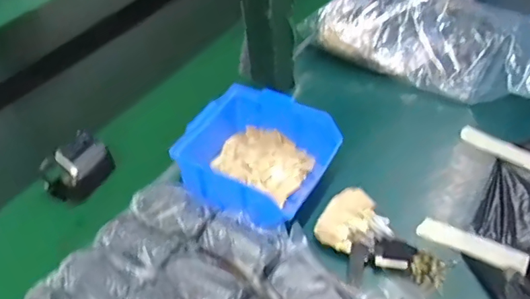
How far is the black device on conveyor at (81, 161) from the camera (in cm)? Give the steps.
Opposite edges: (50, 194), (103, 143)
Real size ≈ 8.0 cm
Size in pixels = √((103 - 50)² + (194 - 143)²) = 74 px
Focal length ≈ 510 px
Depth = focal length × real size / size in pixels = 510 × 8.0 / 74 = 55.1 cm
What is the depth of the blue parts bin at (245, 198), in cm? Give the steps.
Opposite edges: (198, 114), (314, 188)
Real size ≈ 14.2 cm
Size in pixels = √((314 - 198)² + (188 - 114)²) = 138 px
Depth = focal length × real size / size in pixels = 510 × 14.2 / 138 = 52.5 cm
